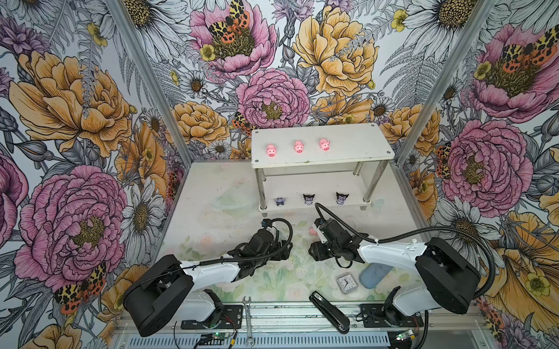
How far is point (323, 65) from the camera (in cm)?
88.8
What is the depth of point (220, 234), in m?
0.947
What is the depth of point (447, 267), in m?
0.493
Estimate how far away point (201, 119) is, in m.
1.061
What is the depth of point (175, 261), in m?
0.473
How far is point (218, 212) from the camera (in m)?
1.015
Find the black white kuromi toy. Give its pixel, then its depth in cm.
(308, 199), 93.8 cm
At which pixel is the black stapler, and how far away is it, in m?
(334, 316), 0.706 m
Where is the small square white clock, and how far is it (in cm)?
(348, 283), 80.6 cm
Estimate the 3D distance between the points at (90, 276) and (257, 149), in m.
0.618
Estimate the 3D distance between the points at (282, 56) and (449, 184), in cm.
85.3
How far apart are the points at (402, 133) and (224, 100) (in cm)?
90.0
